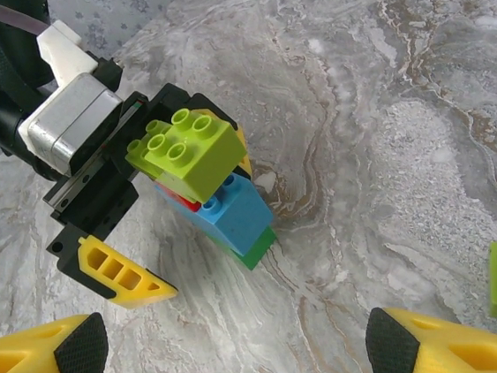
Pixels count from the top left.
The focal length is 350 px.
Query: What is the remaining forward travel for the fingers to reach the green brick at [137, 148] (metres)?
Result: 0.112 metres
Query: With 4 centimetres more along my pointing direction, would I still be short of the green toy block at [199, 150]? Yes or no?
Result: yes
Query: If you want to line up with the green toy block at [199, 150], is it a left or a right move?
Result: left
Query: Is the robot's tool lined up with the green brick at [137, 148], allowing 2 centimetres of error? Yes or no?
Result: no
